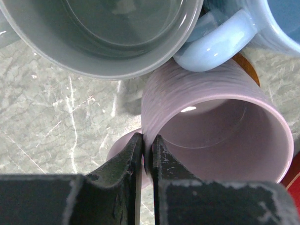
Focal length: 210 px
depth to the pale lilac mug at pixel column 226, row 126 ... 19.2 centimeters
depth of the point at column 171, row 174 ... 7.9 centimeters
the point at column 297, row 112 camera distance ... 21.3 centimeters
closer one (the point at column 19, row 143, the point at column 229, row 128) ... The point at column 229, row 128
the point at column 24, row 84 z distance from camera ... 21.7 centimeters
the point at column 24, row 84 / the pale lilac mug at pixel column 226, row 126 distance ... 20.1 centimeters
